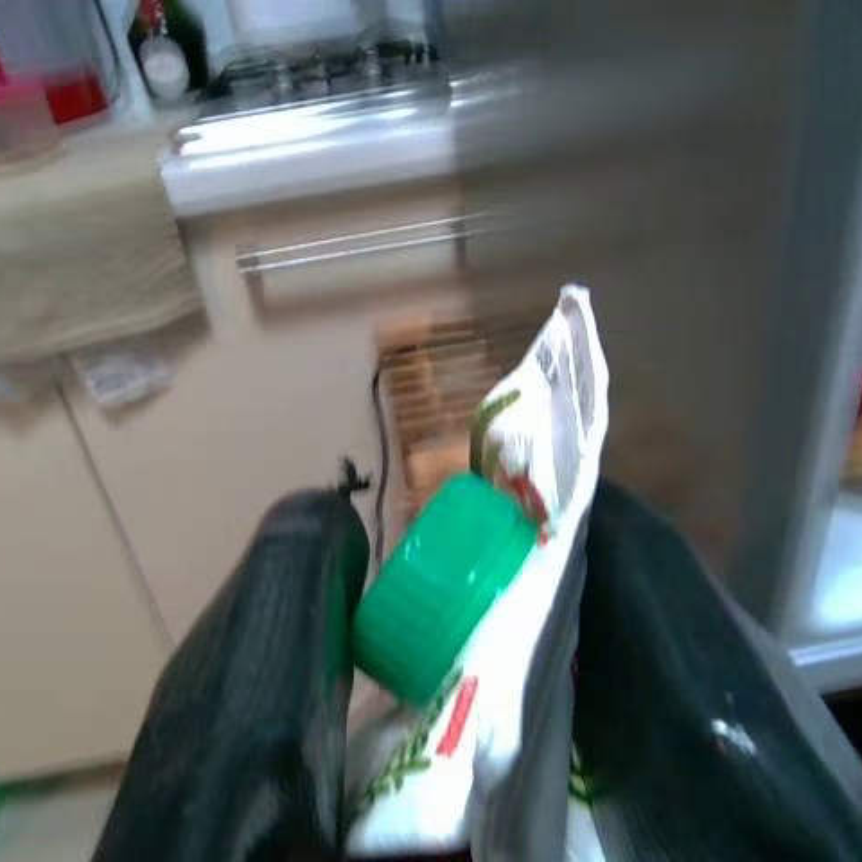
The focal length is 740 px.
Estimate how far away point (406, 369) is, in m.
0.598
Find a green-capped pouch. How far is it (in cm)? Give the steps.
Pixel: (496, 591)
Endpoints: (397, 564), (582, 583)
Size in pixels = sqrt((582 - 397)**2 + (583 - 564)**2) = 186 px
True size ~ 2.0 cm
Depth = focal length * true size / size in pixels = 740 * 2.0 / 186 = 8.0 cm
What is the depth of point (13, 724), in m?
0.887
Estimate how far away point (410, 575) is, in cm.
8.0
